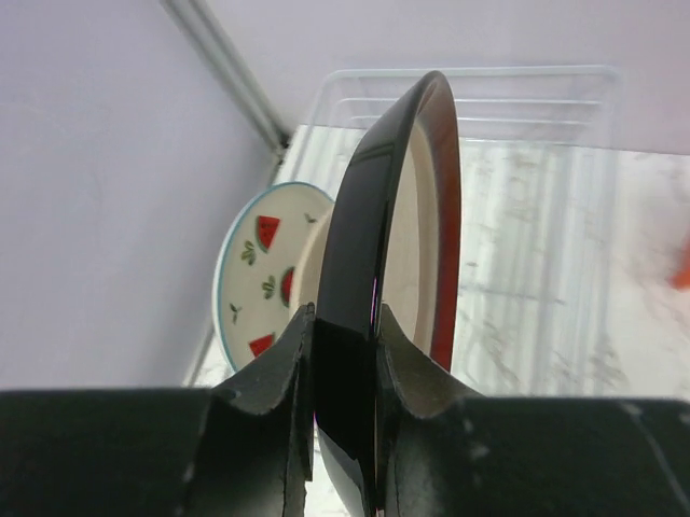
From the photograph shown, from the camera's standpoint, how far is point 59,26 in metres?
0.353

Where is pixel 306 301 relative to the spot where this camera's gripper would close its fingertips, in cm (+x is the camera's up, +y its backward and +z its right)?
(-1.0, -15.1, -3.0)

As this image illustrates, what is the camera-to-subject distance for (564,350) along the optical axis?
420 mm

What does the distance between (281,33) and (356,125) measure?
0.160 meters

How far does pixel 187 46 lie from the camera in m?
0.475

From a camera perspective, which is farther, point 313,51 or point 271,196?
point 313,51

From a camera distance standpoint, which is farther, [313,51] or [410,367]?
[313,51]

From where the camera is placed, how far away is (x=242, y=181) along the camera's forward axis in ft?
2.008

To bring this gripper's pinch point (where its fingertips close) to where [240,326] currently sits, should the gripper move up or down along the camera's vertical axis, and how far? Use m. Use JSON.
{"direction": "down", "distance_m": 0.037}

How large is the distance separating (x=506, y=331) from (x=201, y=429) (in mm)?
449

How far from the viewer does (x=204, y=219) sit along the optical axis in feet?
1.820

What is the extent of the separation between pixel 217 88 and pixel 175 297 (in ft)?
0.886

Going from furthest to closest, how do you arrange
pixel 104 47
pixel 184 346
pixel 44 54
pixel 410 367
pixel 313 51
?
pixel 184 346 → pixel 313 51 → pixel 104 47 → pixel 44 54 → pixel 410 367

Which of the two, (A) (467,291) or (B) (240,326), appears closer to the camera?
(B) (240,326)

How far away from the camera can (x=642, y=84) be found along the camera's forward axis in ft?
1.300

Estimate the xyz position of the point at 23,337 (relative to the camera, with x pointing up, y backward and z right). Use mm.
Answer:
(-69, -372, -292)

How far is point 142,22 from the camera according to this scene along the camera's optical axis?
16.58 inches

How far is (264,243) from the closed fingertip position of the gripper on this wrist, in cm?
24.0

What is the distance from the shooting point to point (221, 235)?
59.2cm

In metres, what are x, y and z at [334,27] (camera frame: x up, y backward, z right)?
(0.244, -0.439, -0.017)

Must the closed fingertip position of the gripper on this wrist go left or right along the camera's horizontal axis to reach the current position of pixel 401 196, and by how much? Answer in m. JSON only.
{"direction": "right", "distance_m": 0.027}

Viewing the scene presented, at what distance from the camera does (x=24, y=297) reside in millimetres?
367

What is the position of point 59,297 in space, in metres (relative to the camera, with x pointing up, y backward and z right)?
(-0.036, -0.396, -0.276)

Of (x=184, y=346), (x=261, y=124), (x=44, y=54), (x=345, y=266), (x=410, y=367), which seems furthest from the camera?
(x=261, y=124)

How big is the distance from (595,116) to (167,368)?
58.4 centimetres

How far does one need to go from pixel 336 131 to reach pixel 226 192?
17.7 centimetres

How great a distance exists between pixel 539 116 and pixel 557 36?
0.107 meters
